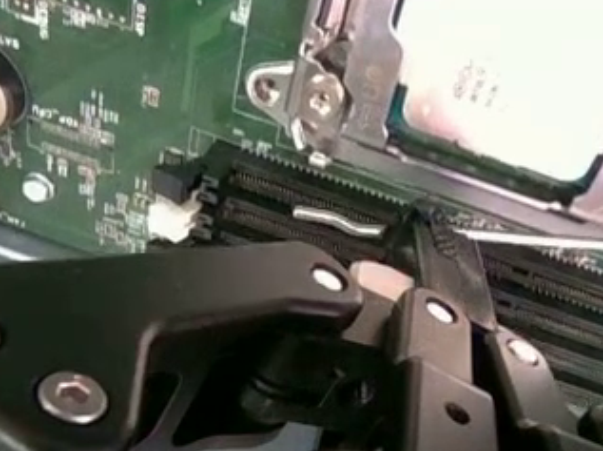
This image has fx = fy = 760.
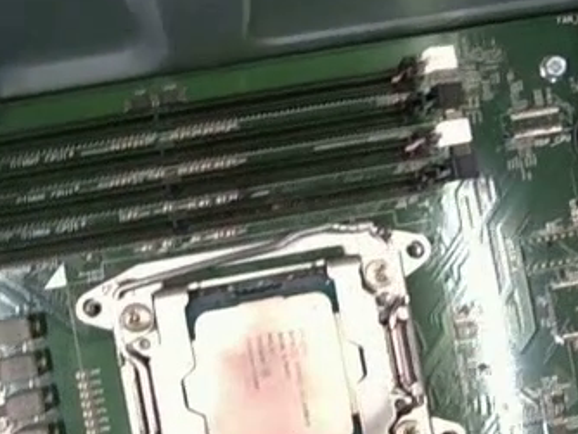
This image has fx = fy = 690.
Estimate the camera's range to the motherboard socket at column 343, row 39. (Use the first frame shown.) 0.150 m
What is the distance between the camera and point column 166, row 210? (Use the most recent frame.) 0.198 m
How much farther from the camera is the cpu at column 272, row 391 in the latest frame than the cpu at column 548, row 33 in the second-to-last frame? 0.053 m
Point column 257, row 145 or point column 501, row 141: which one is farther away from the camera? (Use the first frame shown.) point column 257, row 145
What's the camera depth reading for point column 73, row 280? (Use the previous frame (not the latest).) 0.089 m
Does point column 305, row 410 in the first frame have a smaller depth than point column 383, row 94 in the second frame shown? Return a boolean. true
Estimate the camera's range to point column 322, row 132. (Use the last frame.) 0.202 m
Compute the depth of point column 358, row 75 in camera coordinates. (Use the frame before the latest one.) 0.150 m
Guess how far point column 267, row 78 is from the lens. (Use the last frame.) 0.205 m
